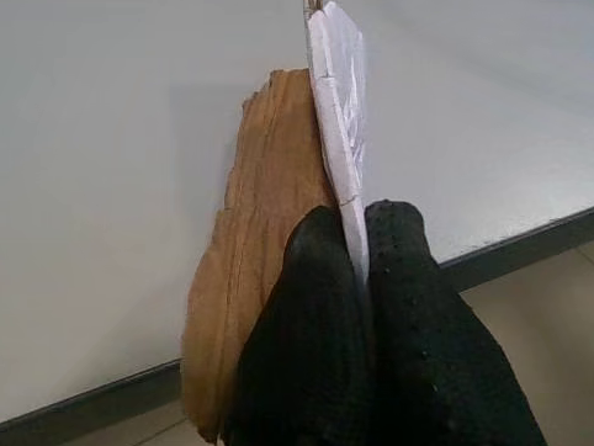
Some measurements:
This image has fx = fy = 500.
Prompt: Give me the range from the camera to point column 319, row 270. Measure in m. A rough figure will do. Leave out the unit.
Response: 0.07

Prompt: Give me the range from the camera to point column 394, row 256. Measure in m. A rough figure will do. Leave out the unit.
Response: 0.08

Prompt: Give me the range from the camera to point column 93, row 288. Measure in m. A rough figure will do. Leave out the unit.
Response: 0.12

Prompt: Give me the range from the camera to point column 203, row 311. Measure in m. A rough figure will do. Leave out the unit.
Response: 0.10

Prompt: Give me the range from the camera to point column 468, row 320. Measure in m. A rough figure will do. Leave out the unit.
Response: 0.06

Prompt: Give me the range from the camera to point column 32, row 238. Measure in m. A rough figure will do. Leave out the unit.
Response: 0.13

